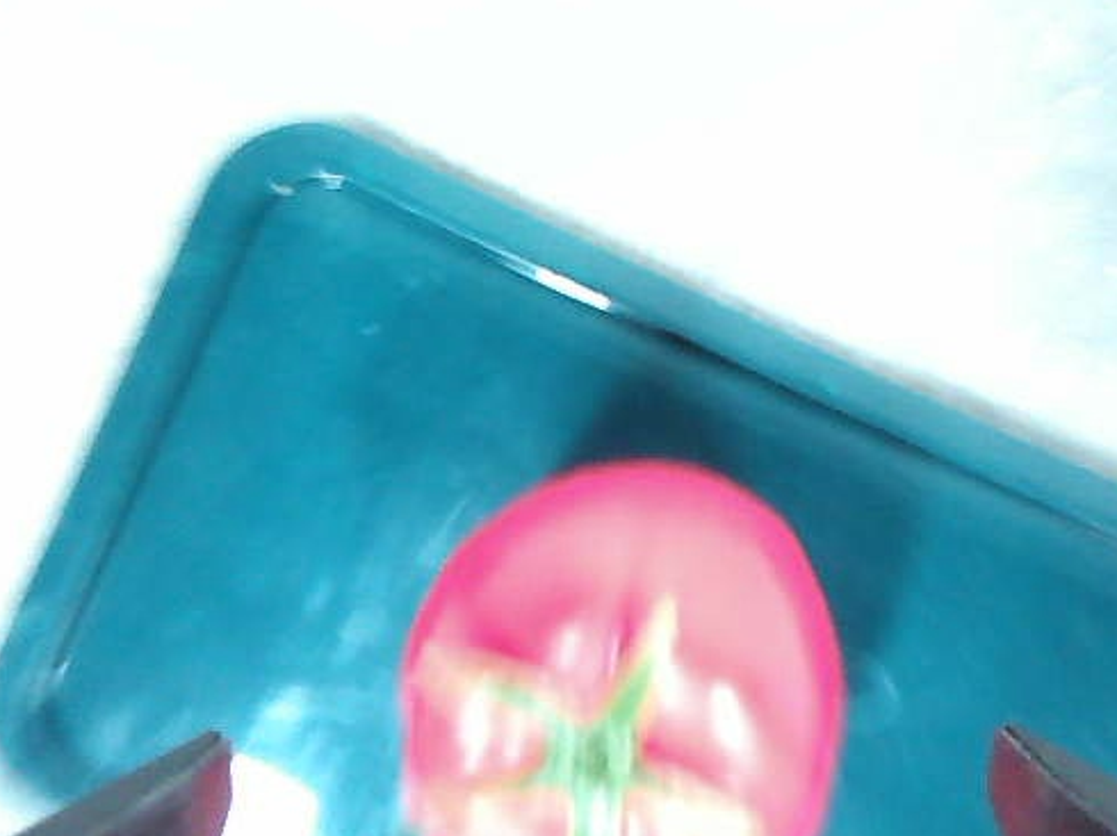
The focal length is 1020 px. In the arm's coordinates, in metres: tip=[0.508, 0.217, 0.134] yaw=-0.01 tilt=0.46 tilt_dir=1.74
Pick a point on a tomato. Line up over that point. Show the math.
Tomato: at (625, 689)
Going straight down, the gripper lands at: (631, 734)
Offset right in the picture ≈ -0.001 m
Offset up in the picture ≈ 0.007 m
Picture right, in the arm's axes = (cos(yaw), sin(yaw)) = (cos(-0.01), sin(-0.01)) = (1.000, -0.010)
Picture up, in the arm's axes = (-sin(yaw), cos(yaw)) = (0.010, 1.000)
Move = offset right * picture right + offset up * picture up = -0.001 * (1.000, -0.010) + 0.007 * (0.010, 1.000) = (-0.001, 0.007) m
Target = tip + move = (0.508, 0.217) + (-0.001, 0.007) = (0.507, 0.224) m
Distance to move = sqrt((-0.001)^2 + 0.007^2) = 0.007 m
Lined up before the move (within 0.02 m)? 0.007 < 0.02, so yes
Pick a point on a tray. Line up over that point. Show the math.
Tray: at (377, 349)
Going straight down, the gripper lands at: (631, 734)
Offset right in the picture ≈ -0.058 m
Offset up in the picture ≈ 0.070 m
Picture right, in the arm's axes = (cos(yaw), sin(yaw)) = (cos(-0.01), sin(-0.01)) = (1.000, -0.010)
Picture up, in the arm's axes = (-sin(yaw), cos(yaw)) = (0.010, 1.000)
Move = offset right * picture right + offset up * picture up = -0.058 * (1.000, -0.010) + 0.070 * (0.010, 1.000) = (-0.057, 0.071) m
Target = tip + move = (0.508, 0.217) + (-0.057, 0.071) = (0.451, 0.288) m
Distance to move = sqrt((-0.057)^2 + 0.071^2) = 0.091 m
Lined up before the move (within 0.02 m)? 0.091 >= 0.02, so no
